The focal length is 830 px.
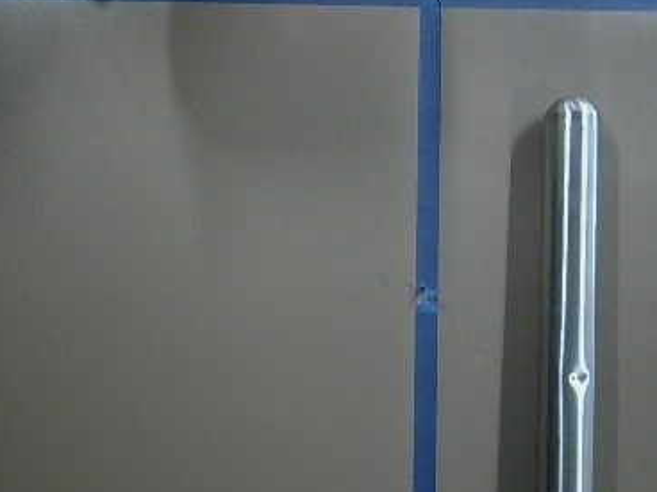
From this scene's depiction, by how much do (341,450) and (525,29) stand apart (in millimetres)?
202

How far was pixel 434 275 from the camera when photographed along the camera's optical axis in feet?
1.189

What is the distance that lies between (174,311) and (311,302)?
0.060 m

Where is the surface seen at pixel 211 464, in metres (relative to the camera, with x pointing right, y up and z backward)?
(-0.050, -0.094, -0.365)

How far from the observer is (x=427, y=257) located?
36.2 cm

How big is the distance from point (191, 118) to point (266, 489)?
0.539 ft

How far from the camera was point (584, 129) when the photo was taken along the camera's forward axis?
34.5 cm

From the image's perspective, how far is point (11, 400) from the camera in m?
0.367

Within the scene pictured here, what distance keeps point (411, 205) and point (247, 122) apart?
0.081m

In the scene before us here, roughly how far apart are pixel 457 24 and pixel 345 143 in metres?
0.073

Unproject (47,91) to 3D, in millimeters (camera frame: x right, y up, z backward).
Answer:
(-123, 68, -367)

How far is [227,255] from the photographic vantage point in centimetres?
36.5

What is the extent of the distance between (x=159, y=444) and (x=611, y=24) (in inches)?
10.66

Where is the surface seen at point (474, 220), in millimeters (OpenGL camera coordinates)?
(64, 11, -362)

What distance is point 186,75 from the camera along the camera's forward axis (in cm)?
36.6

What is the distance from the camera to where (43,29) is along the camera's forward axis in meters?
0.367

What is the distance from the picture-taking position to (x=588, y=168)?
13.62 inches

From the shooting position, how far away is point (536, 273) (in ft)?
1.186
